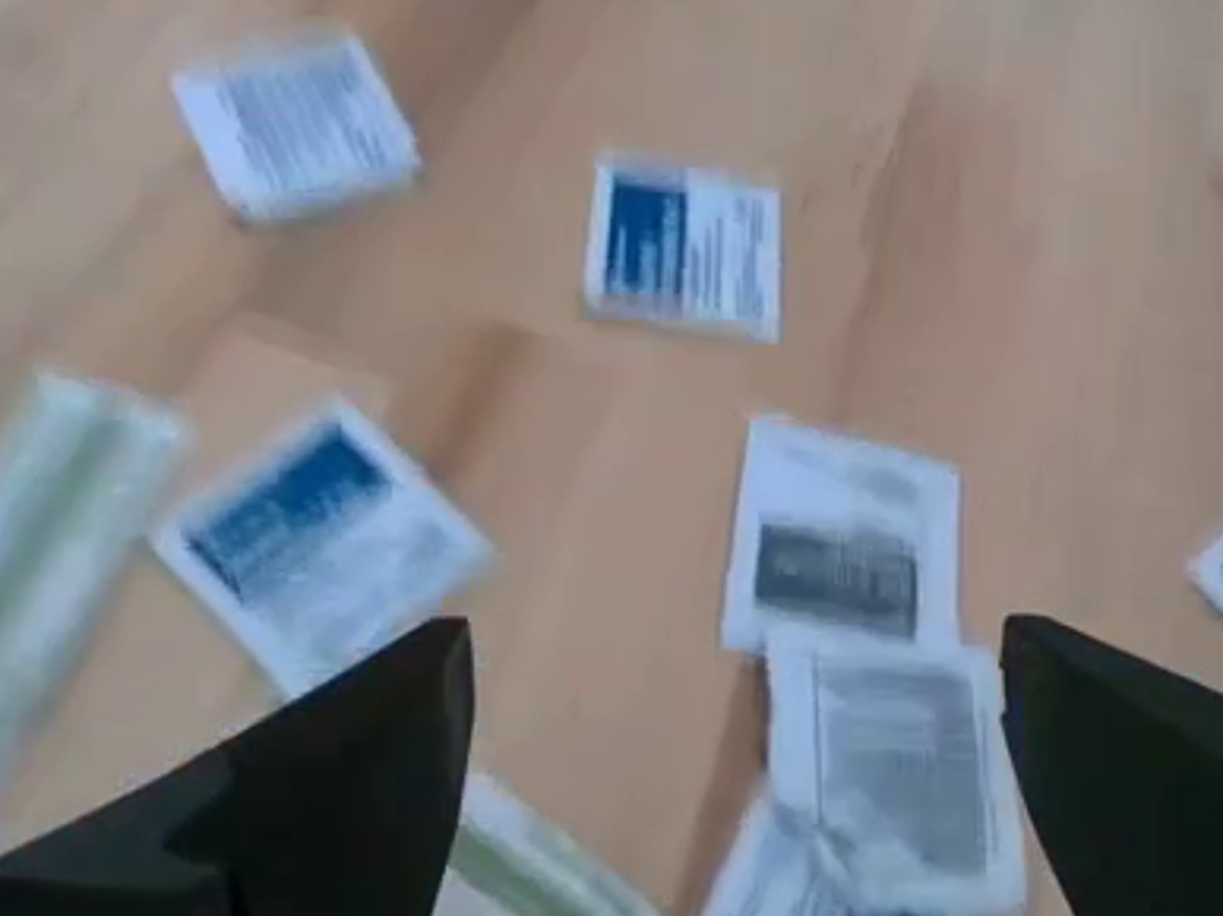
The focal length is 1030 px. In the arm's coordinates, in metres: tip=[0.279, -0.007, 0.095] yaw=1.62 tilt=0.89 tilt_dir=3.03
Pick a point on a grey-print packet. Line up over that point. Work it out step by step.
Grey-print packet: at (839, 535)
Spot straight below the gripper: (608, 852)
Gap right in the image: about 0.049 m
Gap up in the image: about 0.070 m
Image right, in the arm's axes = (cos(yaw), sin(yaw)) = (cos(1.62), sin(1.62)) = (-0.049, 0.999)
Image up, in the arm's axes = (-sin(yaw), cos(yaw)) = (-0.999, -0.049)
Move = gap right * image right + gap up * image up = 0.049 * (-0.049, 0.999) + 0.070 * (-0.999, -0.049) = (-0.072, 0.046) m
Goal = tip + move = (0.279, -0.007) + (-0.072, 0.046) = (0.207, 0.039) m
Length of the move = sqrt((-0.072)^2 + 0.046^2) = 0.085 m
Lined up to begin with (within 0.02 m)? 0.085 >= 0.02, so no
